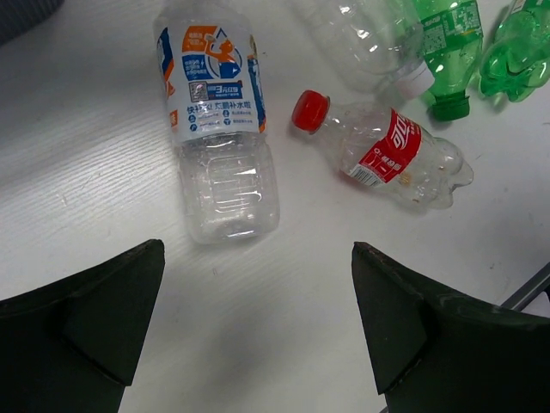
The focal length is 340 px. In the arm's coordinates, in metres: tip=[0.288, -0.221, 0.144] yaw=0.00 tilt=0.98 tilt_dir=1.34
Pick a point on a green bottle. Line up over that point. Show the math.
Green bottle: pixel (514, 69)
Going straight down, the gripper lands at: (220, 241)
Error right in the image ≈ 0.274 m
Error up in the image ≈ 0.161 m
Image right, in the arm's axes = (cos(yaw), sin(yaw)) = (cos(0.00), sin(0.00)) = (1.000, 0.000)
Image up, in the arm's axes = (-sin(yaw), cos(yaw)) = (0.000, 1.000)
Move = error right × image right + error up × image up = 0.274 × (1.000, 0.000) + 0.161 × (0.000, 1.000) = (0.274, 0.161) m
New position = tip + move = (0.288, -0.221) + (0.274, 0.161) = (0.562, -0.060) m
Length of the move = √(0.274² + 0.161²) = 0.318 m
Lined up to begin with (within 0.02 m)? 0.318 ≥ 0.02, so no
